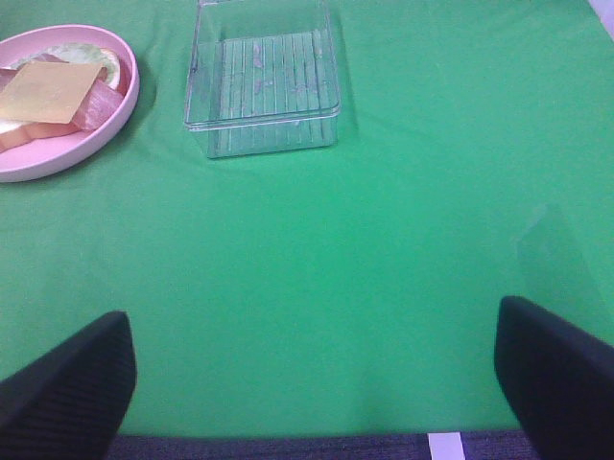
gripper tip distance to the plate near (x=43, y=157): 41.5 centimeters
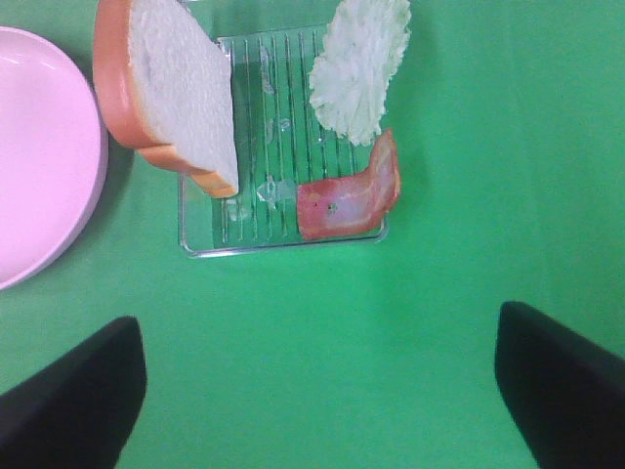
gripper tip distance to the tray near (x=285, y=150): 25.6 centimeters
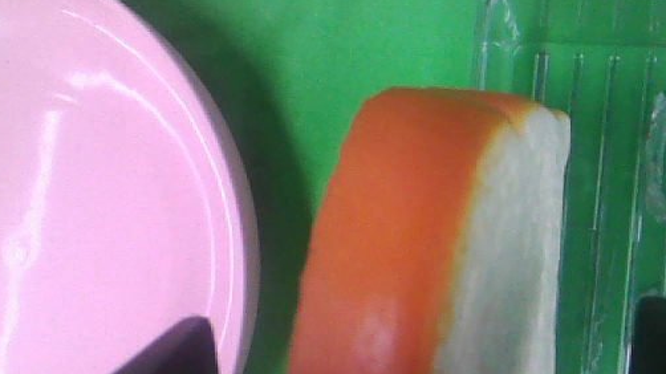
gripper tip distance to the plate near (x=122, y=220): 14.4 centimeters
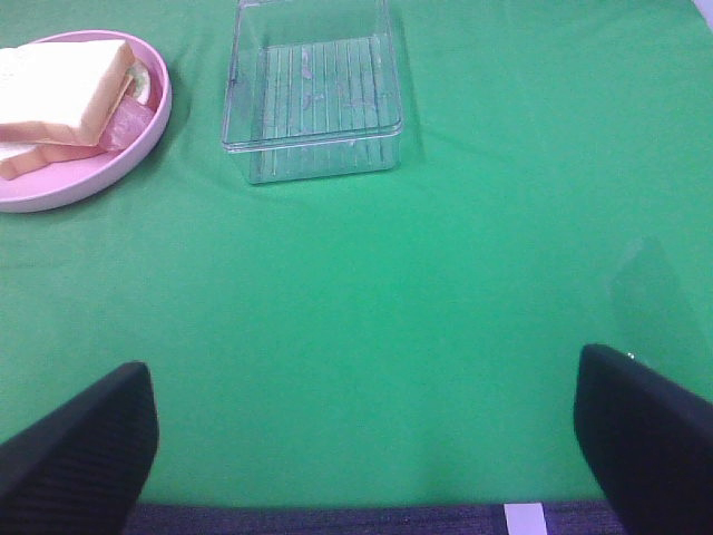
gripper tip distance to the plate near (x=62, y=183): 41.4 centimeters
